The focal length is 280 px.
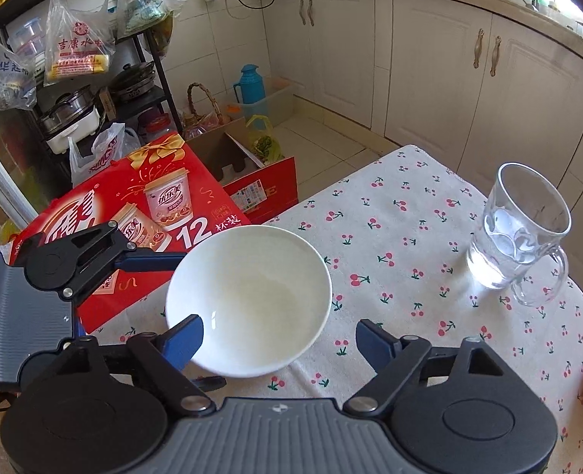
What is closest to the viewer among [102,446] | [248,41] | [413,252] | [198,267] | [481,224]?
[102,446]

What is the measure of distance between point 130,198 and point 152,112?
1.040 metres

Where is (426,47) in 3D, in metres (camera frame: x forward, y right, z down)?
(0.746, 0.475, -0.665)

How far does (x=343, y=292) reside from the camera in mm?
233

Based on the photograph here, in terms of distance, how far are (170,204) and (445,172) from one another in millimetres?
367

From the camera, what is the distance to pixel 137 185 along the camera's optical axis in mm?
399

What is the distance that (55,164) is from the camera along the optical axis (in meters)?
0.819

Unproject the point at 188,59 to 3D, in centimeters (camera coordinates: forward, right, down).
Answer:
(122.1, -52.7, -94.7)

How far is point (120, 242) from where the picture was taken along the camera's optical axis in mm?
187

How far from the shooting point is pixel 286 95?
4.728 feet

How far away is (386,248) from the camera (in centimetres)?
25.8

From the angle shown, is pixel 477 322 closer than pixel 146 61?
Yes

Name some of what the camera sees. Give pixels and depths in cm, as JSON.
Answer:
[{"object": "red carton", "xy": [137, 206], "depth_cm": 36.9}, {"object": "bowl", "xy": [248, 299], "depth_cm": 17.9}, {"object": "table", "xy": [404, 229], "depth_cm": 27.0}]

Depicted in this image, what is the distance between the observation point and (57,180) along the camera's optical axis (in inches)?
37.92

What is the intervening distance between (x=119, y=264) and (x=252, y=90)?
1.393 metres

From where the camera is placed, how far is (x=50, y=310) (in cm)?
12.7

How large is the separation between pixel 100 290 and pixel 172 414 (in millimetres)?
307

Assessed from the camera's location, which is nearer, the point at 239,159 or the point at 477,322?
the point at 477,322
